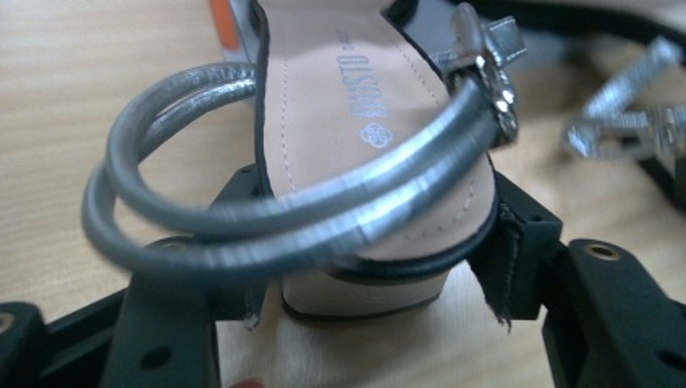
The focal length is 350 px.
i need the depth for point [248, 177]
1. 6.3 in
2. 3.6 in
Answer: 2. 3.6 in
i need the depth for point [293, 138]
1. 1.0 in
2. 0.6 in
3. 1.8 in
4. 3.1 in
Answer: 4. 3.1 in
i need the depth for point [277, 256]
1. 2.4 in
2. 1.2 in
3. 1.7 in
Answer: 1. 2.4 in
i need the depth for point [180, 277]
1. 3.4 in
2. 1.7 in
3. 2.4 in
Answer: 3. 2.4 in
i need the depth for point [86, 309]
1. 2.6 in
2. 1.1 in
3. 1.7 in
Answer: 1. 2.6 in
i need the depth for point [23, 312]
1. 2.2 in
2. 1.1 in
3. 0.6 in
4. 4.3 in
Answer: 1. 2.2 in
